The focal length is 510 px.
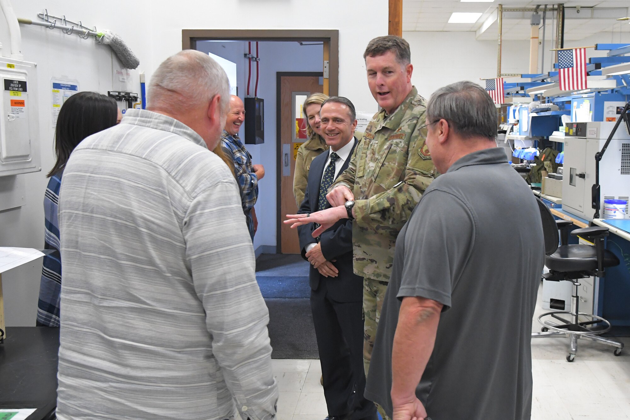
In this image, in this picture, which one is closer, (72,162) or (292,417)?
(72,162)

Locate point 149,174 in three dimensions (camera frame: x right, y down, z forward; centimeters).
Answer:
(-34, -7, 104)

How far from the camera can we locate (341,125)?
249cm

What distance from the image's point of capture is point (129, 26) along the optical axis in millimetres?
3490

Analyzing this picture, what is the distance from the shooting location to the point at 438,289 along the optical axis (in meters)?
1.17

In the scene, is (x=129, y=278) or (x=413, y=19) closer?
(x=129, y=278)

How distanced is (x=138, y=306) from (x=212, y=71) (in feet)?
1.76

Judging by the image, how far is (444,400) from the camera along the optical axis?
1.28m

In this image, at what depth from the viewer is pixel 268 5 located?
3.69 metres

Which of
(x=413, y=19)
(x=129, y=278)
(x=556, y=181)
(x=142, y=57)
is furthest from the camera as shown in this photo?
(x=413, y=19)

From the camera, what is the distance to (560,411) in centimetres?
272

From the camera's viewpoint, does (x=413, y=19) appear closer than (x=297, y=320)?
No

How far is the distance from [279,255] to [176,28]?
3098 mm

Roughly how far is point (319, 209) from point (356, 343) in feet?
2.11

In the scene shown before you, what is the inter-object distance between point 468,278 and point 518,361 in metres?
0.28

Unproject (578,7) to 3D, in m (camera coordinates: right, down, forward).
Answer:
(4.78, -3.67, 9.32)

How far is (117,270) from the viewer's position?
107 centimetres

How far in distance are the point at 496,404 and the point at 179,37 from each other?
3404mm

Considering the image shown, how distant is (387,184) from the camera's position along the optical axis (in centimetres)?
185

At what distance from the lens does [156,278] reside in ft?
3.48

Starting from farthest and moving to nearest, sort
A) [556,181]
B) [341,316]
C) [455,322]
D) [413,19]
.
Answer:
[413,19]
[556,181]
[341,316]
[455,322]

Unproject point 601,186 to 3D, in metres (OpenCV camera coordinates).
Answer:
(2.08, -0.17, 3.72)

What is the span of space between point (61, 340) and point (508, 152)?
7144 mm
